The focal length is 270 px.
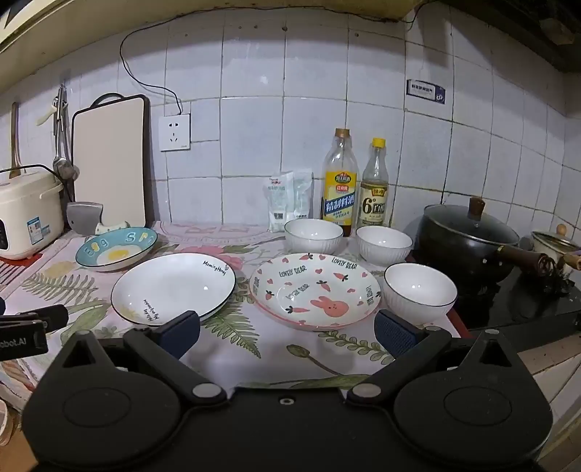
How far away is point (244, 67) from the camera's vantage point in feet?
1.755

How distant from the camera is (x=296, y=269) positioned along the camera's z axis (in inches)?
18.91

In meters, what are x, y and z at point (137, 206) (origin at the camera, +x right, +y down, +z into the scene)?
(-0.393, -0.119, 0.632)

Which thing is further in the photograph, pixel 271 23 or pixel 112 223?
pixel 112 223

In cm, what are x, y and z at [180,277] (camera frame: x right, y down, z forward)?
(-18.4, 4.5, 44.8)

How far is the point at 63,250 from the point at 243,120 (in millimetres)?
580

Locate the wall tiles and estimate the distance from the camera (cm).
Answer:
[254, 120], 59.6 cm

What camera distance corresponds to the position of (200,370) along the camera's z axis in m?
0.287

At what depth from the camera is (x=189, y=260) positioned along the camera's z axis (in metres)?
0.473

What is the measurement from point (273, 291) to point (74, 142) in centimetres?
72.6

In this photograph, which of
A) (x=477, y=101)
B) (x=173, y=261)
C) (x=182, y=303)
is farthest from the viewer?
(x=477, y=101)

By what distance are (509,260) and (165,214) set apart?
81.6 cm

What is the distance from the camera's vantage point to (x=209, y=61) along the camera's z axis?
0.524 metres

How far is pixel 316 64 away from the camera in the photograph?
53.0 cm

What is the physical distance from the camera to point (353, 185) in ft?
1.983

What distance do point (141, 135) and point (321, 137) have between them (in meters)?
0.458

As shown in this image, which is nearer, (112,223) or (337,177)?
(337,177)

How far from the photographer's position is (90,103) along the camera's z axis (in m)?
0.541
